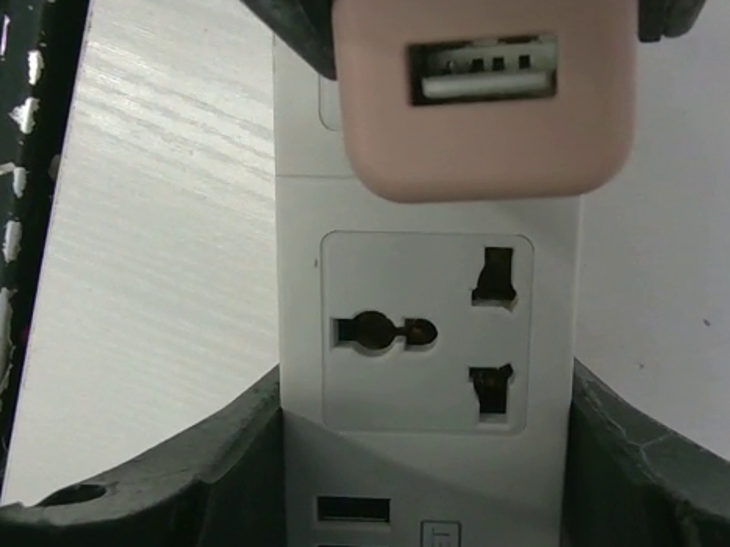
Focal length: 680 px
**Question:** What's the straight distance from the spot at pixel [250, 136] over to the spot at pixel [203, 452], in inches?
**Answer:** 3.9 inches

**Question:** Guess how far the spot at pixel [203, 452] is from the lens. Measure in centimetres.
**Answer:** 9.0 centimetres

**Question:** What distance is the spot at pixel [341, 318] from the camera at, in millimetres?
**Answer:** 109 millimetres

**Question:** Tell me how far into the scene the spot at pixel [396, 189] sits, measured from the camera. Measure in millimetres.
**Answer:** 62 millimetres

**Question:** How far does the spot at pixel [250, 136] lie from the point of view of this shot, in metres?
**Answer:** 0.172 metres

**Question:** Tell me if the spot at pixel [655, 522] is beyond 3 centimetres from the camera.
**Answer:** Yep

